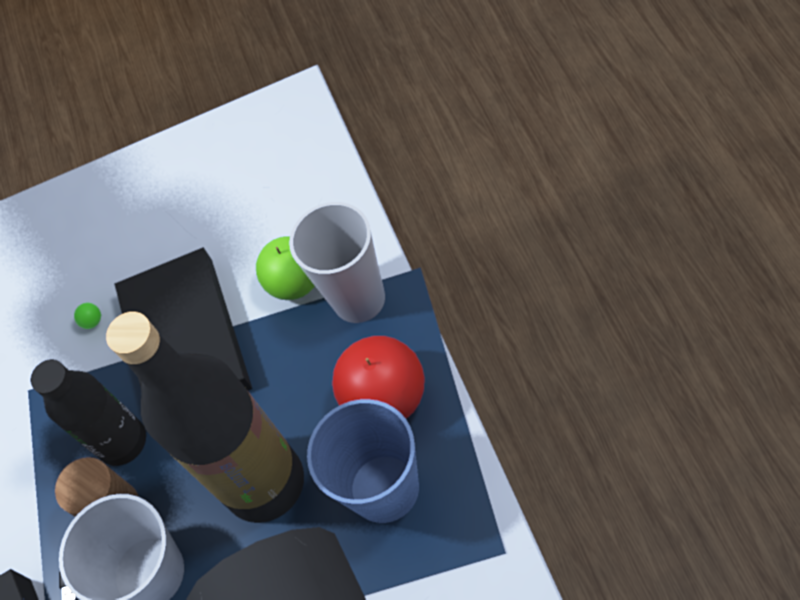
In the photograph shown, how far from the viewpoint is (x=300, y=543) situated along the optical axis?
1.685 feet

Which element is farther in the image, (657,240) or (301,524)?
(657,240)

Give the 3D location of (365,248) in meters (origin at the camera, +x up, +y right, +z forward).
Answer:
(0.044, -0.029, 0.951)

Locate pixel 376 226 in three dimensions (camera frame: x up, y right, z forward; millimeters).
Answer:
(72, -23, 1099)

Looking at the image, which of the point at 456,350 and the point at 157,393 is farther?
the point at 456,350

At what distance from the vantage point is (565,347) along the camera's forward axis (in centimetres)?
184.4

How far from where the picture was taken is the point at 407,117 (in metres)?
2.125

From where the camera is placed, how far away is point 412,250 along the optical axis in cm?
198.6

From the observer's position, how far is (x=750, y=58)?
2.041 meters

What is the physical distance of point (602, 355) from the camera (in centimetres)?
182.5

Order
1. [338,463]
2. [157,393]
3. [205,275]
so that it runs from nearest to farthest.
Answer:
[157,393] < [338,463] < [205,275]

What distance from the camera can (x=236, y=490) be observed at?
0.901 meters

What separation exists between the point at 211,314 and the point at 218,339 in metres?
0.028

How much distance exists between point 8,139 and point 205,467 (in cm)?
164.3

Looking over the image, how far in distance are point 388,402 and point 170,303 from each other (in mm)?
258

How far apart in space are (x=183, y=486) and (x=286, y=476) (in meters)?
0.119

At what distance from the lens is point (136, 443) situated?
101.8 centimetres
